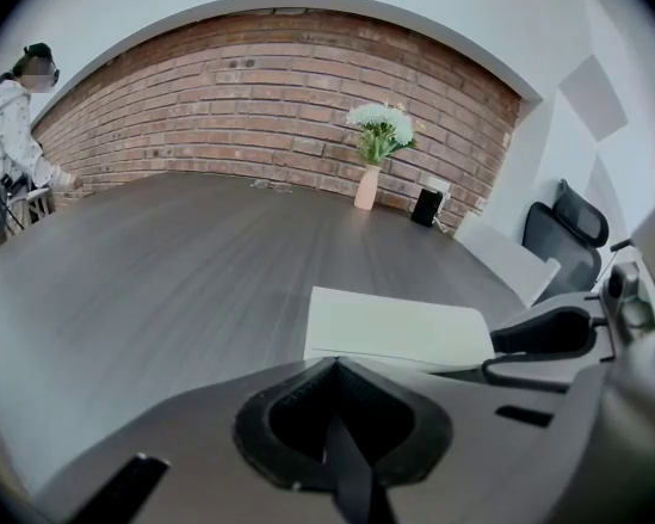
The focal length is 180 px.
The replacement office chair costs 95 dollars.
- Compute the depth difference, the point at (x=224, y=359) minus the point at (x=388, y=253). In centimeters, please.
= -19.1
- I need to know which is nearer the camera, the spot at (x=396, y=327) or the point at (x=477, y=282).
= spot at (x=396, y=327)
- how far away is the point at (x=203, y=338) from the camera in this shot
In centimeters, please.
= 11.1
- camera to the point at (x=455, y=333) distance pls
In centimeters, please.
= 12.3
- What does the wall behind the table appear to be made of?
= Brick
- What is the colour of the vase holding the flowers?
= Pale pink
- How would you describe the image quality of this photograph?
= The image is somewhat soft and shows strong wide-angle distortion.
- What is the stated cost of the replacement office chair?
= 95 dollars
